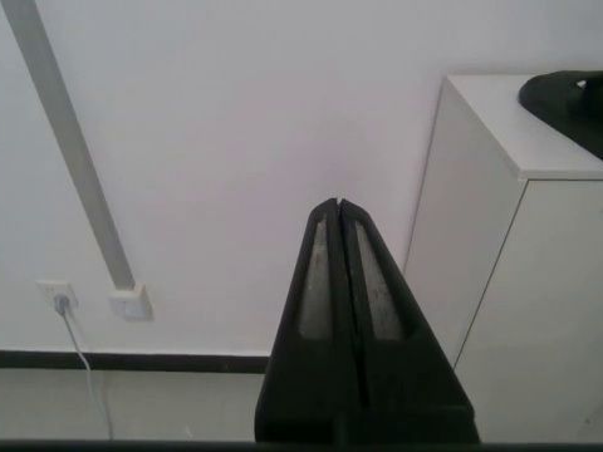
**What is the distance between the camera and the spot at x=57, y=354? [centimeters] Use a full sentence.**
Along the camera's viewing axis, the spot at x=57, y=354 is 99.4 cm out.

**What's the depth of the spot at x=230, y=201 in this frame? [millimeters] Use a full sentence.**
The camera is separated from the spot at x=230, y=201 by 703 mm.

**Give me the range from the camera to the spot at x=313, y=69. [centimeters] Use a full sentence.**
The depth of the spot at x=313, y=69 is 56.7 cm.

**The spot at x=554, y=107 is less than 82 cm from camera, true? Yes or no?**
Yes

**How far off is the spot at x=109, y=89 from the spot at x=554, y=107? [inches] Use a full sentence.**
The Euclidean distance from the spot at x=554, y=107 to the spot at x=109, y=89 measures 22.2 in.

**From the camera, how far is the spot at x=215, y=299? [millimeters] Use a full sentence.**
Measured from the camera, the spot at x=215, y=299 is 860 mm away.

